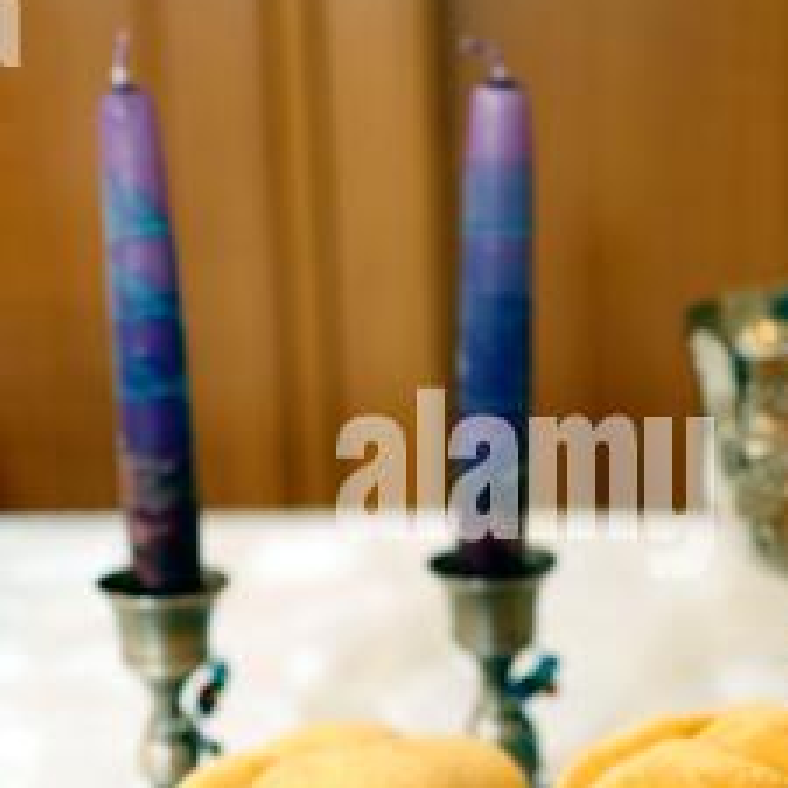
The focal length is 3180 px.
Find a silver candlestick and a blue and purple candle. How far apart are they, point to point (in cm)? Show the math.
Silver candlestick: at (166, 677), depth ≈ 75.7 cm
Blue and purple candle: at (148, 344), depth ≈ 73.8 cm
Gap in the image plane ≈ 7.8 cm
Depth gap = 75.7 - 73.8 = 1.9 cm
Total distance = sqrt(gap in the image plane^2 + depth gap^2) = sqrt(7.8^2 + 1.9^2) = 8.0 cm
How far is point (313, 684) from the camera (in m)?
0.920
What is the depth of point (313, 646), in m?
0.958
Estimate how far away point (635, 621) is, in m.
0.981
